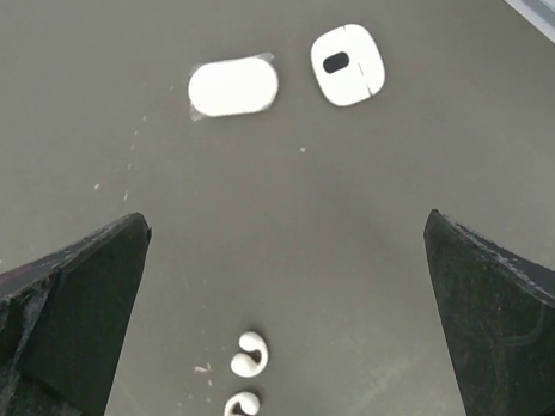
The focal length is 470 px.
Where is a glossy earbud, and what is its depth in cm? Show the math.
Pixel: (245, 367)
Opposite edges: (244, 376), (259, 335)
Size in pixels = sqrt((259 - 244)^2 + (376 - 335)^2) = 44 px
Real size: about 2.8 cm
Distance from the camera = focal length * real size / size in pixels = 470 * 2.8 / 44 = 29.9 cm
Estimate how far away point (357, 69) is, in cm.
30.9
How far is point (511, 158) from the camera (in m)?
0.296
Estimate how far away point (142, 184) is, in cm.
36.3
